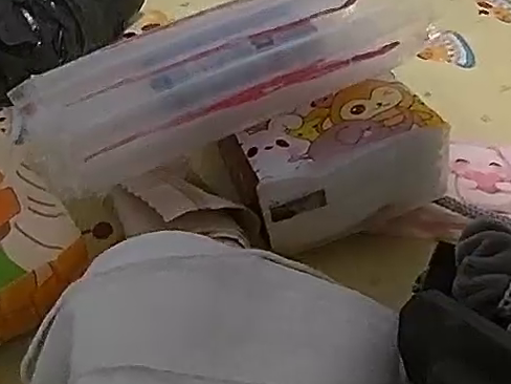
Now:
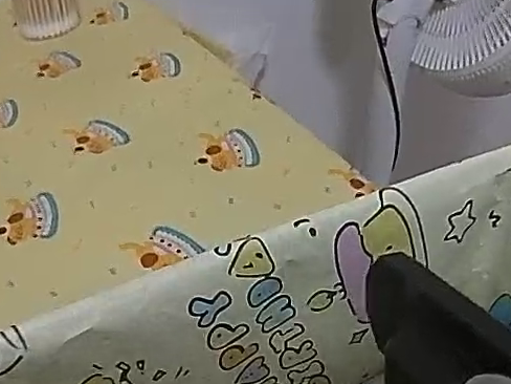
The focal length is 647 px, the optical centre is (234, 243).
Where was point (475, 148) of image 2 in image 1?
out of view
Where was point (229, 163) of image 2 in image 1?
out of view
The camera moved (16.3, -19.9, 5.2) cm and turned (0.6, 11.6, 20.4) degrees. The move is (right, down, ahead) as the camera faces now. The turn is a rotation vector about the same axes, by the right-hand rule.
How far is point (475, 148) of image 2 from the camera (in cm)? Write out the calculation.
In image 1: out of view, so can't triangulate
Depth ~ 111.2 cm
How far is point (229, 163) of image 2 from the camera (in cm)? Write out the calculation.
In image 1: out of view, so can't triangulate
Depth ~ 35.4 cm
